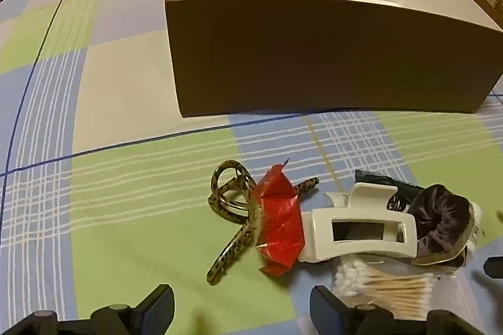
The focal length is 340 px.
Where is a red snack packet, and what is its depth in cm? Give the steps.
Location: (276, 203)
Endpoints: (255, 222), (300, 215)
Size in the image = sqrt((300 - 255)^2 + (222 - 215)^2) = 46 px
True size ≈ 2.7 cm
Depth = focal length * true size / size in the image = 340 * 2.7 / 46 = 20.0 cm
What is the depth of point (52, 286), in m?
0.22
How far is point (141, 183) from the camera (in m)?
0.27
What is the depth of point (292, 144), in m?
0.29
